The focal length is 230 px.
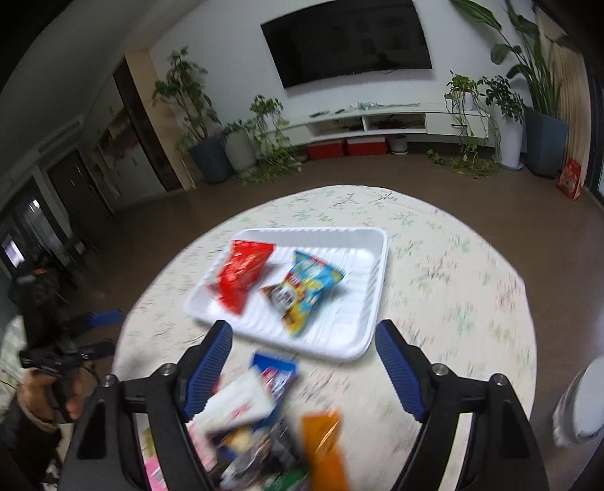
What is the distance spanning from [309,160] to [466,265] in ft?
6.697

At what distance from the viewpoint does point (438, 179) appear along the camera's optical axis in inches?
49.35

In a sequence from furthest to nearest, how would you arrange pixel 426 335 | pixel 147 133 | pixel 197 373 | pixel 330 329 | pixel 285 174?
pixel 147 133, pixel 285 174, pixel 330 329, pixel 426 335, pixel 197 373

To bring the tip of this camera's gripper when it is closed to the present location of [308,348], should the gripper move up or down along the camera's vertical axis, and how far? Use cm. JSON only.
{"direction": "down", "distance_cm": 5.0}

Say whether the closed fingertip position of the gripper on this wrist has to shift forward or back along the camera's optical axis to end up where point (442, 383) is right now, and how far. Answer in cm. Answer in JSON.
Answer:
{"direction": "back", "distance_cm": 6.9}

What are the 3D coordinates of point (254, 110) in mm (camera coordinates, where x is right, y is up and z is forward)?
(-432, 1355, 1710)

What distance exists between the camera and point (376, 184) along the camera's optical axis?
1.403 metres

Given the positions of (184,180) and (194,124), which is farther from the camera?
(184,180)

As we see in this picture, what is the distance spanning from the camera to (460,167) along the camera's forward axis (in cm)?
128.5

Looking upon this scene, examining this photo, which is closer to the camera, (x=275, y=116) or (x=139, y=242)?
(x=275, y=116)

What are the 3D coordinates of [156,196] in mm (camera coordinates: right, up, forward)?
(-2377, 1070, 3101)

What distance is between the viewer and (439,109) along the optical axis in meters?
1.193

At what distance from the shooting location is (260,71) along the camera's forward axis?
158.4 centimetres

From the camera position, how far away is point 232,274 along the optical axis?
1.053 feet

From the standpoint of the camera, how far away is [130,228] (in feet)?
8.647

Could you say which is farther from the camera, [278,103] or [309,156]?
[309,156]

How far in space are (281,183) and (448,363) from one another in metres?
1.834

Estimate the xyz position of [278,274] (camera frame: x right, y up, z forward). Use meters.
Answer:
(-0.038, -0.018, 0.351)

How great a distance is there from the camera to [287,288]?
266mm

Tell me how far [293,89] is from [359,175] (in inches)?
42.55

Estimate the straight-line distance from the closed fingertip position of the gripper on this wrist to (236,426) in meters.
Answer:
0.122

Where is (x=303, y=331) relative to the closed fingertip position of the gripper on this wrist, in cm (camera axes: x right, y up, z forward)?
(0.0, -4.4, 13.8)

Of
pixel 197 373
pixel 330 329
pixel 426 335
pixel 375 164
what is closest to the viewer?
pixel 197 373

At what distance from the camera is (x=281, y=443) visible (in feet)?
0.481

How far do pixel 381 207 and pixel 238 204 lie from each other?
1.594 m

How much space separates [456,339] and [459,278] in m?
0.088

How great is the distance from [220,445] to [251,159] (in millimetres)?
2356
